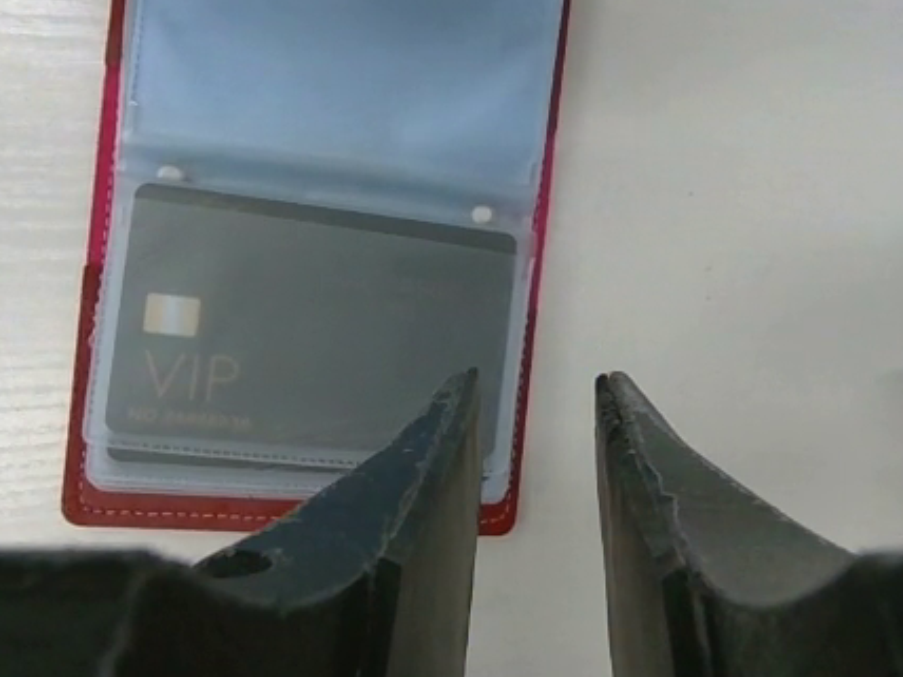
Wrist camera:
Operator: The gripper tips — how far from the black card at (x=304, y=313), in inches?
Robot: ~3.0 inches
